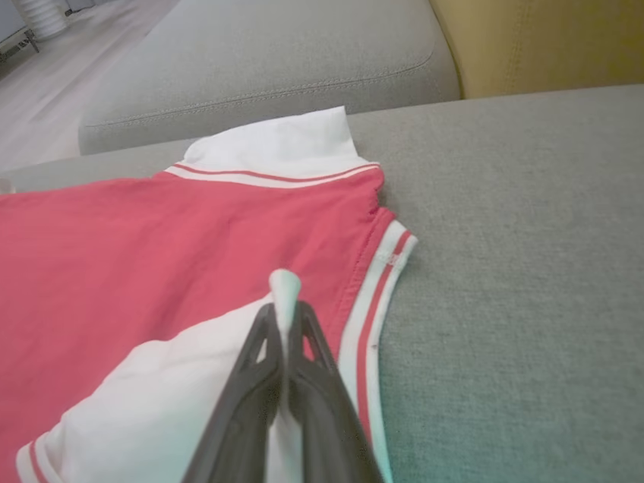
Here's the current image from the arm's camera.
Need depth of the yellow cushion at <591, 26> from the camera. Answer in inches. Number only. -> 14.8
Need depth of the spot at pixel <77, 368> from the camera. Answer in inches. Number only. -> 6.7
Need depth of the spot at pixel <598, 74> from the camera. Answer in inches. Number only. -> 15.8
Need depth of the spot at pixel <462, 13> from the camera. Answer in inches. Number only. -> 19.8
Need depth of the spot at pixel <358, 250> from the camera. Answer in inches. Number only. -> 7.5
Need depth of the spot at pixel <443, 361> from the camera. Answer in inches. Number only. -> 6.1
